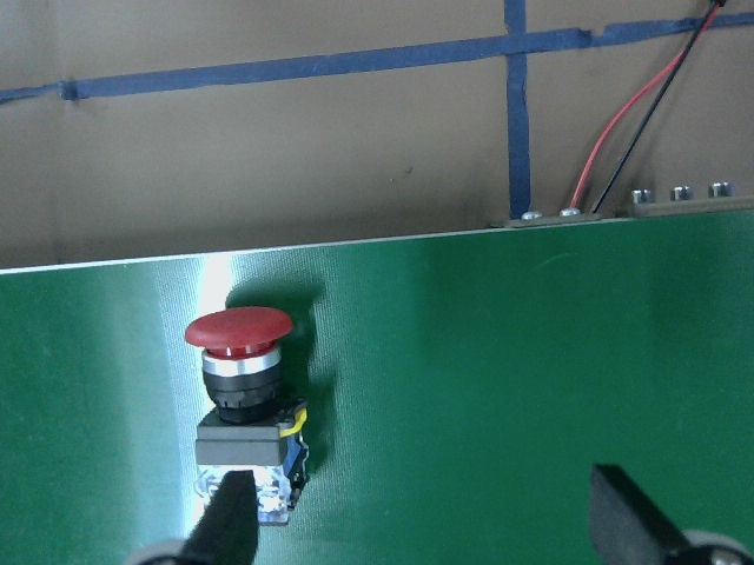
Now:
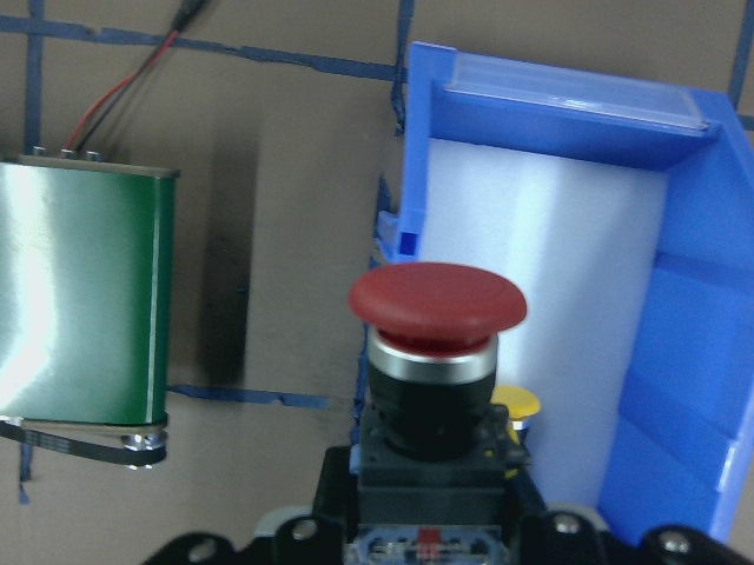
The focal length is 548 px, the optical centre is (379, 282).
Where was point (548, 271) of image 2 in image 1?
out of view
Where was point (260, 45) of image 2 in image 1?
out of view
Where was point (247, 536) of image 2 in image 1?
out of view
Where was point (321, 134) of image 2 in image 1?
out of view
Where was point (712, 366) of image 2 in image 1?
out of view
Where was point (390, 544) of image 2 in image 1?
moved
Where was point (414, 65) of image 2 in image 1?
out of view
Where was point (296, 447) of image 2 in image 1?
out of view
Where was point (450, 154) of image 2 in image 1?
out of view
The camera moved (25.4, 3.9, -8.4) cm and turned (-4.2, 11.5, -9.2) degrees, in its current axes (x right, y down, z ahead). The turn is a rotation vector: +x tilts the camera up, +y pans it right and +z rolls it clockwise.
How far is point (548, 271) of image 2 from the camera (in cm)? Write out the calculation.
In image 1: out of view, so can't triangulate
Depth by eye ≈ 36.9 cm
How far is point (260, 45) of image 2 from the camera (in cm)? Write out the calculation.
In image 1: out of view, so can't triangulate
Depth by eye ≈ 36.1 cm
